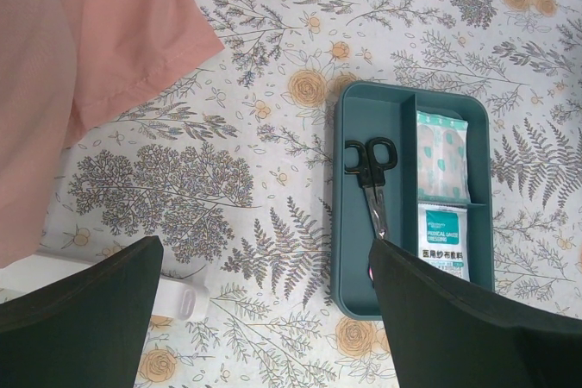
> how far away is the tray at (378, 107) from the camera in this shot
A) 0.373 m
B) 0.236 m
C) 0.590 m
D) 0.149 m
A
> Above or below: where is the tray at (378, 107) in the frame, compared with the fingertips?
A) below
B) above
B
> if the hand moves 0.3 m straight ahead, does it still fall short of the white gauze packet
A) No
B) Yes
A
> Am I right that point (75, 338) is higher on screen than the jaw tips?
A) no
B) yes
A
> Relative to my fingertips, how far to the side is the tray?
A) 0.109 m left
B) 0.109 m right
B
